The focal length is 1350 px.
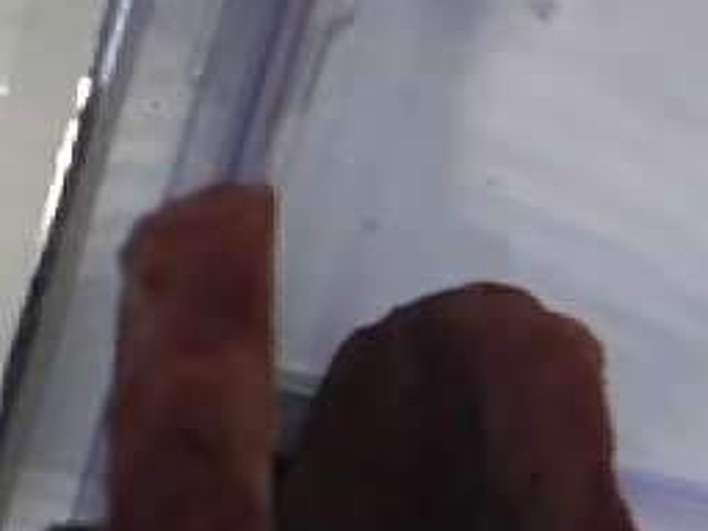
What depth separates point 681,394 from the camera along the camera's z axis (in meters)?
0.234

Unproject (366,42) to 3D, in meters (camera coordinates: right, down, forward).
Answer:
(0.002, -0.033, 0.205)

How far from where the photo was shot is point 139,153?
0.651ft

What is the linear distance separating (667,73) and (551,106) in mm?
19

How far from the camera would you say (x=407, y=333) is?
6.79 inches

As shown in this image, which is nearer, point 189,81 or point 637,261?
point 189,81

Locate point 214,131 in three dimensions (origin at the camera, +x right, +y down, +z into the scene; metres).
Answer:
(-0.021, -0.020, 0.201)

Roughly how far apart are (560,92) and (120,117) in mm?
68

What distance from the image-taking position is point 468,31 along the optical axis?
0.209 metres

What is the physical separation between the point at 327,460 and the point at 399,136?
53mm

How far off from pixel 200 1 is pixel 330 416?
63mm

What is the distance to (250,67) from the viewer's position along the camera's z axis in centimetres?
20.1

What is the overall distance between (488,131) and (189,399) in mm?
124

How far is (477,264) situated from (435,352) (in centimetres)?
5.6

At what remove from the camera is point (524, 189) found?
218 millimetres

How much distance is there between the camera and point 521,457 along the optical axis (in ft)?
0.467

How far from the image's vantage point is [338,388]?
0.190 m

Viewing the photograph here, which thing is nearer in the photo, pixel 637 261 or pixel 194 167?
pixel 194 167

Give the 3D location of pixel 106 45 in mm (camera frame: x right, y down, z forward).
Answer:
(-35, -32, 193)

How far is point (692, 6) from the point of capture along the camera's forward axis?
219 mm
